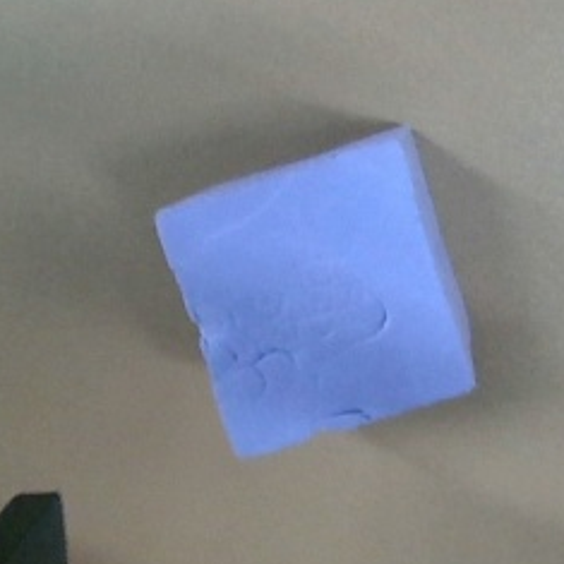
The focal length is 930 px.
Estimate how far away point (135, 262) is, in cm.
26.9
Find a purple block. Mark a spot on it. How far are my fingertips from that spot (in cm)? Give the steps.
Where the fingertips would meet: at (340, 500), depth ≈ 16.4 cm
Purple block: at (313, 272), depth ≈ 20.8 cm
Ahead = object depth - fingertip depth = 20.8 - 16.4 = 4.4 cm
Right of the fingertips ≈ -0.9 cm
Down from the fingertips ≈ -3.5 cm
Total distance = sqrt(ahead^2 + right^2 + down^2) = sqrt(4.4^2 + (-0.9)^2 + (-3.5)^2) = 5.7 cm
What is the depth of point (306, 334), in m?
0.209
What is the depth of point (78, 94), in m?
0.267
